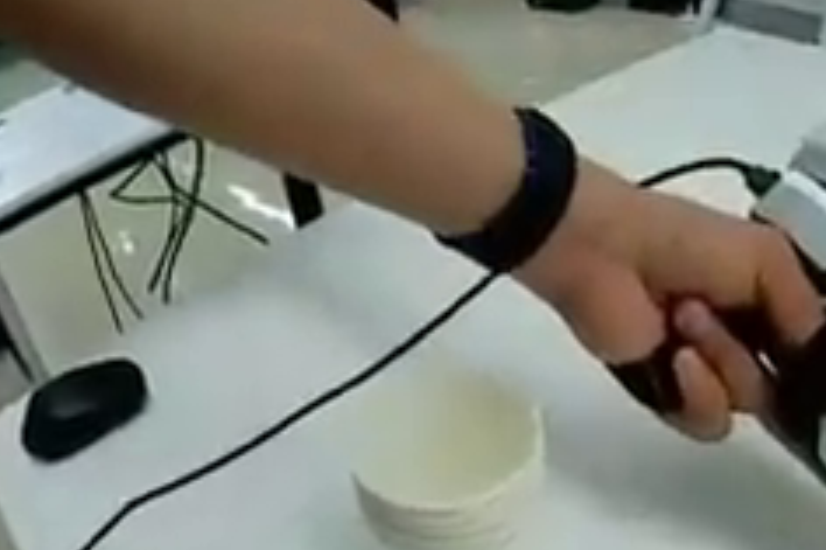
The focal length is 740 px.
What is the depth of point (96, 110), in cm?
57.4
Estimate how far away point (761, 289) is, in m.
0.262
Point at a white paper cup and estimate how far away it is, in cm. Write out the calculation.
Position in the image: (449, 439)
Opposite edges: (358, 499), (530, 499)
Span in pixels = 530 - 358 = 172 px
Actual span ≈ 6.2 cm
Distance = focal length * actual span / span in pixels = 740 * 6.2 / 172 = 26.7 cm
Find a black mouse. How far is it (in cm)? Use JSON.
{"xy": [92, 401], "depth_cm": 45.6}
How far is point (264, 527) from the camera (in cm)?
38.5
